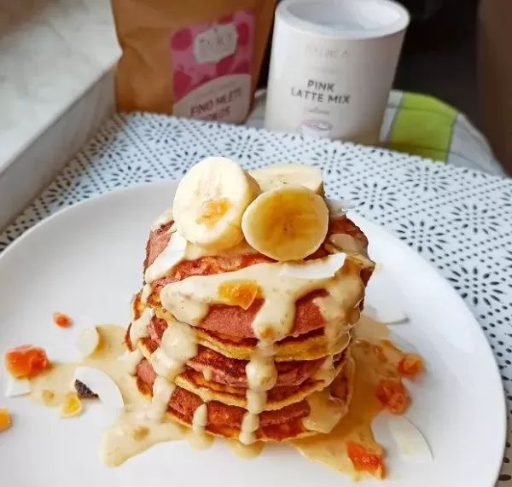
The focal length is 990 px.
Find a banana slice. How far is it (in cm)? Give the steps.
Position in the image: (213, 203)
Edges: (199, 245), (229, 159)
Apparent size = sqrt((229 - 199)^2 + (245 - 159)^2) = 91 px
Physical size: about 3.4 cm
Depth = focal length * physical size / apparent size = 990 * 3.4 / 91 = 37.0 cm
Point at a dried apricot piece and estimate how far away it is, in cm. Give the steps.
Position in the image: (26, 361)
Edges: (5, 362), (49, 360)
Apparent size = sqrt((49 - 5)^2 + (362 - 360)^2) = 44 px
Physical size: about 1.7 cm
Depth = focal length * physical size / apparent size = 990 * 1.7 / 44 = 38.2 cm
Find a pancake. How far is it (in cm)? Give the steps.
Position in the image: (247, 259)
Edges: (149, 285), (368, 278)
Apparent size = sqrt((368 - 149)^2 + (285 - 278)^2) = 219 px
Physical size: about 8.0 cm
Depth = focal length * physical size / apparent size = 990 * 8.0 / 219 = 36.2 cm
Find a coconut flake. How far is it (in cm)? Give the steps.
Position in the image: (315, 267)
Edges: (279, 273), (344, 262)
Apparent size = sqrt((344 - 279)^2 + (273 - 262)^2) = 66 px
Physical size: about 2.4 cm
Depth = focal length * physical size / apparent size = 990 * 2.4 / 66 = 36.0 cm
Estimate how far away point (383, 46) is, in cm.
52.3
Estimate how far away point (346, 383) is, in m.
0.408
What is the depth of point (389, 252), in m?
0.468
